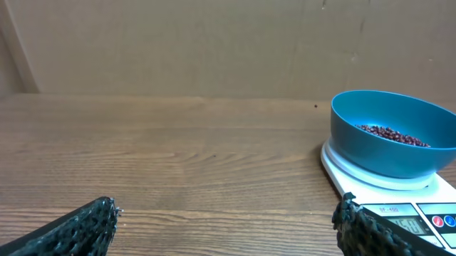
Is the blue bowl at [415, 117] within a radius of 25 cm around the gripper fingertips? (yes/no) No
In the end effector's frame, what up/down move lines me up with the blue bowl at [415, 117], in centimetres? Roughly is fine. down: 7
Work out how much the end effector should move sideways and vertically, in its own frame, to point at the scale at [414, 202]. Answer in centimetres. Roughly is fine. right: 23, down: 14
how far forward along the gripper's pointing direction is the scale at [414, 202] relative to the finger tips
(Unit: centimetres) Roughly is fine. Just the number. 15
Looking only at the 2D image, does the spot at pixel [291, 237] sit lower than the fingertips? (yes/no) Yes
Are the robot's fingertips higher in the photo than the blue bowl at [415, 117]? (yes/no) No
